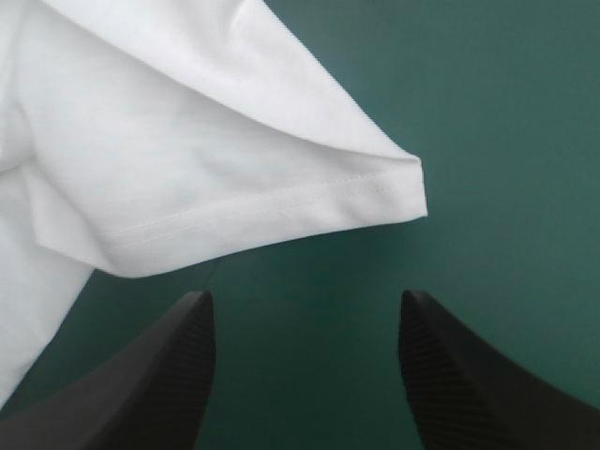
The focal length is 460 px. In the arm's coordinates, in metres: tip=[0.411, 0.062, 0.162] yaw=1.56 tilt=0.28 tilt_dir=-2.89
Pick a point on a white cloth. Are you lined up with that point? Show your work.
White cloth: pixel (175, 135)
Going straight down, the gripper lands at: (315, 259)
Error right in the image ~ -0.056 m
Error up in the image ~ 0.051 m
Image right, in the arm's axes = (cos(yaw), sin(yaw)) = (cos(1.56), sin(1.56)) = (0.011, 1.000)
Image up, in the arm's axes = (-sin(yaw), cos(yaw)) = (-1.000, 0.011)
Move = error right * image right + error up * image up = -0.056 * (0.011, 1.000) + 0.051 * (-1.000, 0.011) = (-0.052, -0.055) m
Goal = tip + move = (0.411, 0.062) + (-0.052, -0.055) = (0.359, 0.007) m
Length of the move = sqrt((-0.052)**2 + (-0.055)**2) = 0.076 m
Lined up (within 0.02 m)? 0.076 >= 0.02, so no
